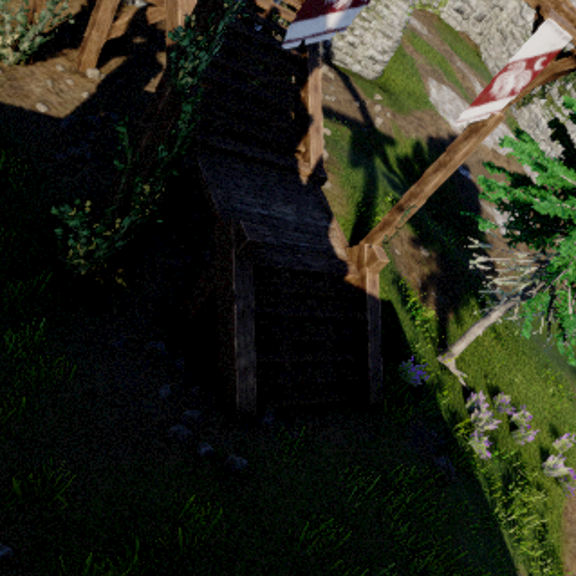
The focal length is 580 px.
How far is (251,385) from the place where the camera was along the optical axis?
9225 mm

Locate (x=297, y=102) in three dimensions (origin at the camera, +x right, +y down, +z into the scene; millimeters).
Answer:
(294, -3912, 13116)

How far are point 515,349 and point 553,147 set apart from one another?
21.1 m

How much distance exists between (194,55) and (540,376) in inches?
519

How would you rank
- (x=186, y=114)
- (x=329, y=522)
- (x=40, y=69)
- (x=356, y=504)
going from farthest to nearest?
(x=40, y=69)
(x=186, y=114)
(x=356, y=504)
(x=329, y=522)

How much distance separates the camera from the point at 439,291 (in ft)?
54.2

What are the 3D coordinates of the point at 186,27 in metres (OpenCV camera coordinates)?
(-1.20, -3.20, 7.91)

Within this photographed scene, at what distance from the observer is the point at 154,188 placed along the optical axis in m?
9.40

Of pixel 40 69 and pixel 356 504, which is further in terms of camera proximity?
pixel 40 69

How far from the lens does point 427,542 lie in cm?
792

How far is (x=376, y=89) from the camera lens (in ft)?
77.3

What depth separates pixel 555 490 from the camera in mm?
13917

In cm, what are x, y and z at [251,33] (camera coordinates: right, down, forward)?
(-62, -499, 1245)

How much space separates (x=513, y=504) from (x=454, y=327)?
5.51m

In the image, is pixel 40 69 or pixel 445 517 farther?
pixel 40 69

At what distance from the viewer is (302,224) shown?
1151cm

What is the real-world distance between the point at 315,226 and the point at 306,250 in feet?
2.86

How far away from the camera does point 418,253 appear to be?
55.3ft

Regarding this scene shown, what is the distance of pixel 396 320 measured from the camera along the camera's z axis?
13.3 m

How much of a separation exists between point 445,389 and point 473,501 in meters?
3.25

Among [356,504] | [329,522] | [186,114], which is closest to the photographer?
[329,522]

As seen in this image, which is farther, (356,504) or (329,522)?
(356,504)

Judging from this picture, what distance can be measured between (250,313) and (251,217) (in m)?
2.12
